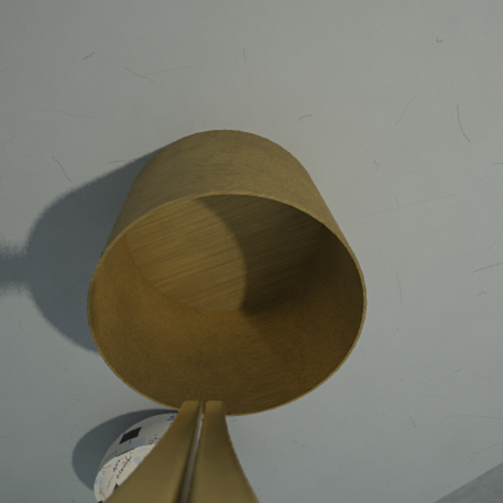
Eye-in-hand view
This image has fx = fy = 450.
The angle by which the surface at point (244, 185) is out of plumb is 0 deg.
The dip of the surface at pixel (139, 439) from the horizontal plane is 85 deg.
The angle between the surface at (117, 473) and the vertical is 26 deg.
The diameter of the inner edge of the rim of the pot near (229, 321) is 0.14m.
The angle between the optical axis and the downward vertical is 29 deg.
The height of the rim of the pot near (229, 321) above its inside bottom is 0.10m.
